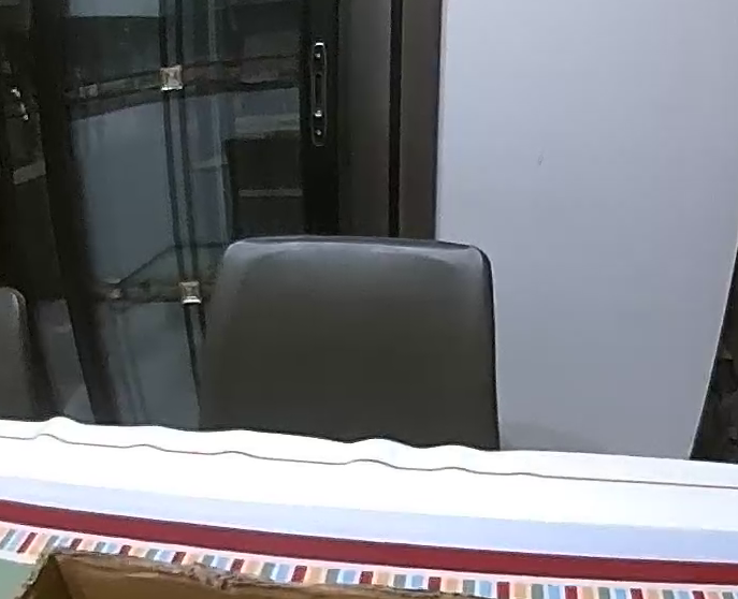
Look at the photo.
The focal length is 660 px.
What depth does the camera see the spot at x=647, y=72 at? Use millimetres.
1086 mm from the camera.
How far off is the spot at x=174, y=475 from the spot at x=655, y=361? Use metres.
Around 1.039 m, point to point.
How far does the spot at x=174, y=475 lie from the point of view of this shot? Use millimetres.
Close to 569 mm.
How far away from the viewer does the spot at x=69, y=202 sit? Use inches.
The depth is 59.5 in.
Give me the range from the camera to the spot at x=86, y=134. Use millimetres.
Looks like 1463 mm.
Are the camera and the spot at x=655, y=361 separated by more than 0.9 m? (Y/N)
Y.
